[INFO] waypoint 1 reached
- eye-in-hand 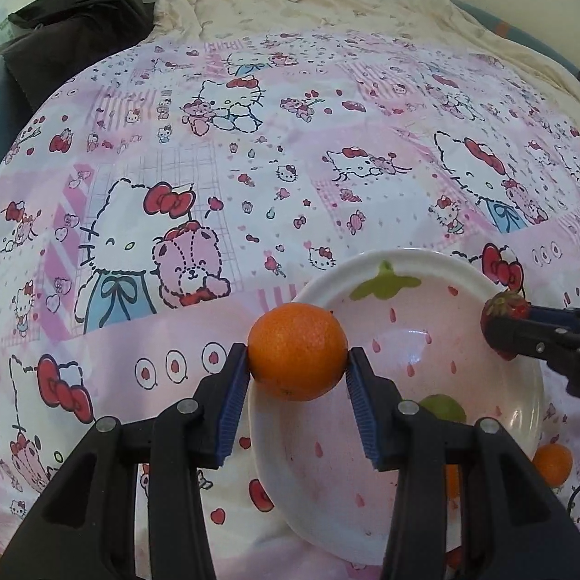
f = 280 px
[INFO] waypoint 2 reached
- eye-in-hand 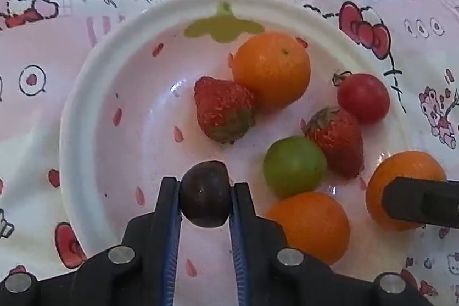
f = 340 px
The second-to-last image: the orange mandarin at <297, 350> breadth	4 cm
